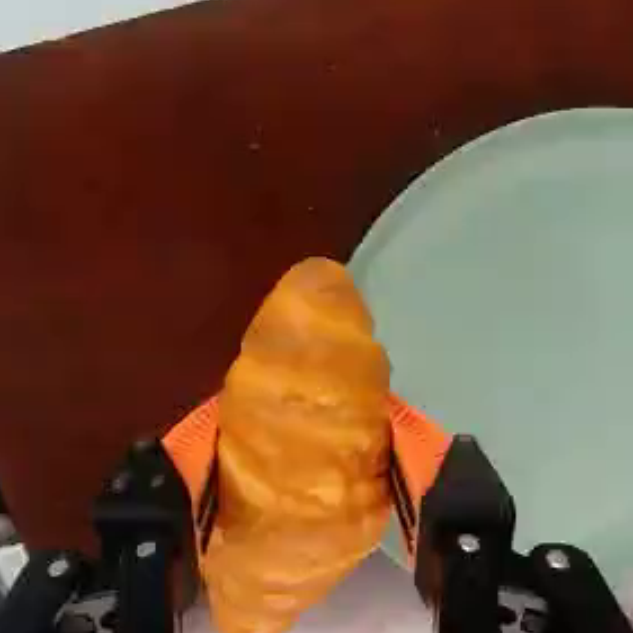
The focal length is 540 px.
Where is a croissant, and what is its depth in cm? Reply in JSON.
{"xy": [305, 433], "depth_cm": 15.3}
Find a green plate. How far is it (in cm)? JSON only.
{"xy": [589, 282], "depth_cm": 26.8}
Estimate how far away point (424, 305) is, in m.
0.265
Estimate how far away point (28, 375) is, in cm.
26.7
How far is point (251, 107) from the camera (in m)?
0.249
